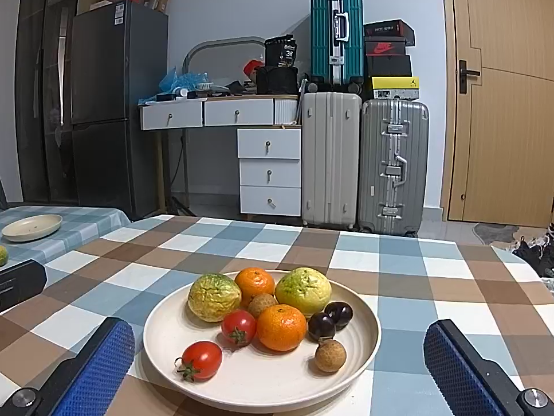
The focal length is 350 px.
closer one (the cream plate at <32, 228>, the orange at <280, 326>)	orange
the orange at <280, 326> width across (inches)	1.6
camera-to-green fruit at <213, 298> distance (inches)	12.0
